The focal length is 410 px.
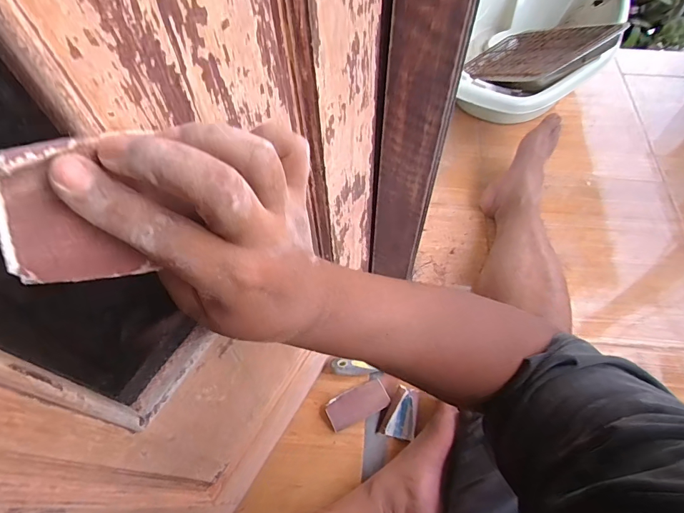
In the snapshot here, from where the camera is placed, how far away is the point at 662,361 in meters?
0.75

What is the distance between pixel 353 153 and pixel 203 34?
8.88 inches

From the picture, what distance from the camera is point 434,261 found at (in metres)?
0.83

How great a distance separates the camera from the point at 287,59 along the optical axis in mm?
266

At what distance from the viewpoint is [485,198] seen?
34.89 inches

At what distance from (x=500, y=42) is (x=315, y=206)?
1.05 metres

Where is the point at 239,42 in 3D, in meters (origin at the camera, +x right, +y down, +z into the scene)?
(-0.054, -0.112, 0.215)

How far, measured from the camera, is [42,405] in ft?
0.67

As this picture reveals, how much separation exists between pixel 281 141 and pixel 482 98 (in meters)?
0.85

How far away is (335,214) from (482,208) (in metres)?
0.57

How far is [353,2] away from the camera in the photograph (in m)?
0.29

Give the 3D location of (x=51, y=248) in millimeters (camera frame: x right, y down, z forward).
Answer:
(-123, -3, 174)

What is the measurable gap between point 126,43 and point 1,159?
0.06m

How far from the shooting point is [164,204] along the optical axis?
0.18 metres

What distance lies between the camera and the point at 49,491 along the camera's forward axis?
23.9cm

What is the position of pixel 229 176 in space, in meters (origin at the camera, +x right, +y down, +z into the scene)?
(-0.045, -0.032, 0.166)

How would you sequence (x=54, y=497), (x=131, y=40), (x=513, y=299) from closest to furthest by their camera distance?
1. (x=131, y=40)
2. (x=54, y=497)
3. (x=513, y=299)

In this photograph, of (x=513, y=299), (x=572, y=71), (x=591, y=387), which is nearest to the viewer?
(x=591, y=387)

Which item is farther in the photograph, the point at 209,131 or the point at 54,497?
the point at 54,497

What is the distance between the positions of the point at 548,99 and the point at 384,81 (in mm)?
594

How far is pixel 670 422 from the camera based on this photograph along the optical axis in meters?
0.23

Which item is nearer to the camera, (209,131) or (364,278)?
(209,131)

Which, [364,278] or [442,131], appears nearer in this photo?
[364,278]
